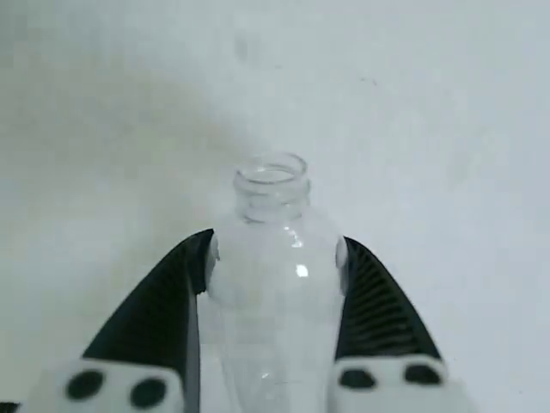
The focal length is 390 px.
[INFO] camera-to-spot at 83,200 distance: 16.1 centimetres
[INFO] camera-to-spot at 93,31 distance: 14.7 centimetres
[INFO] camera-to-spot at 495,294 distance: 20.3 centimetres
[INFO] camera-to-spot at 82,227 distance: 16.4 centimetres
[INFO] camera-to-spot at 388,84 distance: 16.7 centimetres
